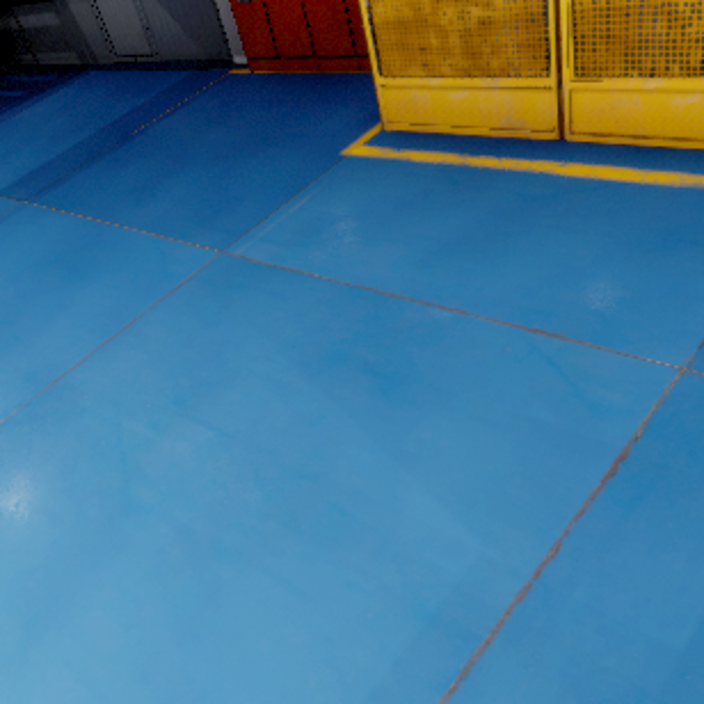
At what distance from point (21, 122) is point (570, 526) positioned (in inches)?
467

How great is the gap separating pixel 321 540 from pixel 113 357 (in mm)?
2767

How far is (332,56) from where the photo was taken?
32.3 ft

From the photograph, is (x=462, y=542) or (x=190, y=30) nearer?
(x=462, y=542)

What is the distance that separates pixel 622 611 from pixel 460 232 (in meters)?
3.49

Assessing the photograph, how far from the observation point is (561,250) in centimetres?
562

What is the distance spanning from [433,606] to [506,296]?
8.20ft

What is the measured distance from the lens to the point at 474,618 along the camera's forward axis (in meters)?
3.45

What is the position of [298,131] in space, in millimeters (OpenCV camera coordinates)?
(-677, -2549, 8664)

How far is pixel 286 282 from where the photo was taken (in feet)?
20.1

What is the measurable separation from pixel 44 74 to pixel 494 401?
540 inches

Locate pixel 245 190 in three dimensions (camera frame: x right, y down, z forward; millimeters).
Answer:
(-1160, -1688, 7740)

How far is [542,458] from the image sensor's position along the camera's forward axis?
13.5 ft

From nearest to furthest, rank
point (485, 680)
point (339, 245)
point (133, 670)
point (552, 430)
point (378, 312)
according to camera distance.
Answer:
1. point (485, 680)
2. point (133, 670)
3. point (552, 430)
4. point (378, 312)
5. point (339, 245)

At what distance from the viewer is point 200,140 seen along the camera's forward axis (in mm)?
9257

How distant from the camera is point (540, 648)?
3.29m

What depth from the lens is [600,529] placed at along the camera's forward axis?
3714mm

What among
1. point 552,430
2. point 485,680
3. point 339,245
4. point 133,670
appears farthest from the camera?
point 339,245

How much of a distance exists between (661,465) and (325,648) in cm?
193

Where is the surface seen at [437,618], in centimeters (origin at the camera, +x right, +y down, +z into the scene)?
(38, 126, 348)

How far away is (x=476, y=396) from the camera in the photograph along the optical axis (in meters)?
4.60

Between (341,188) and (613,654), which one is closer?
(613,654)

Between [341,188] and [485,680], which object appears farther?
[341,188]
